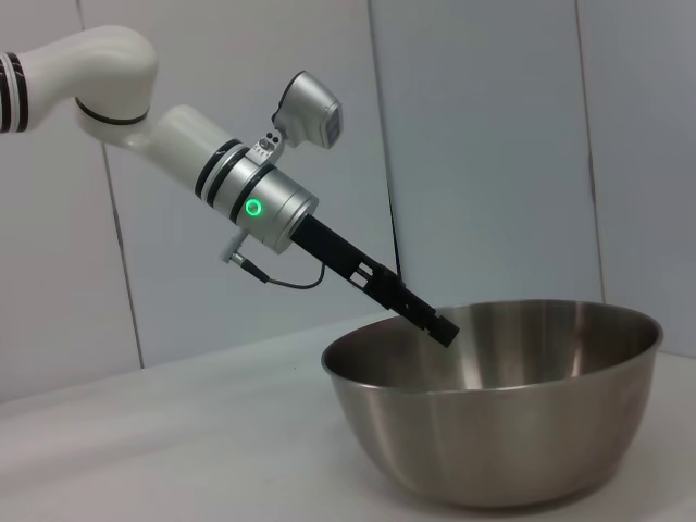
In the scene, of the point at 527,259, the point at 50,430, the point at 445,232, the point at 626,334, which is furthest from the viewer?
the point at 445,232

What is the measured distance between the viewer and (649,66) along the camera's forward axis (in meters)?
0.620

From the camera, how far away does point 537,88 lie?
749 mm

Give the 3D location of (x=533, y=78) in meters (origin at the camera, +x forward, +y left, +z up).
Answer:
(0.753, -0.202, 0.209)

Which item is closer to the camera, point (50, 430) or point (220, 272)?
point (50, 430)

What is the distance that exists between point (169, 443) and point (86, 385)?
29.3cm

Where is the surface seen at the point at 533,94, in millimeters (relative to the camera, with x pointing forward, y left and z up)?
(757, -203, 193)

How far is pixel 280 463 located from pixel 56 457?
0.722ft

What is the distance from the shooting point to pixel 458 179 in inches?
35.40

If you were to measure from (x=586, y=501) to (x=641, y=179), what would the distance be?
0.367m

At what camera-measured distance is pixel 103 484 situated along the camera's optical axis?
0.510 m

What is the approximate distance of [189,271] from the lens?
2.930 ft

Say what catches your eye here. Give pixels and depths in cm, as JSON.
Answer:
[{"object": "bowl", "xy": [512, 435], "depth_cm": 36.1}]

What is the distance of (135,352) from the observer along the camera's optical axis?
2.841 feet

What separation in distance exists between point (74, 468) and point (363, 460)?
0.813 feet

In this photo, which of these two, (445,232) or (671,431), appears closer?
(671,431)

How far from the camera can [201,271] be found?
0.901m

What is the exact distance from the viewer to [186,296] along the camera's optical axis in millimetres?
892
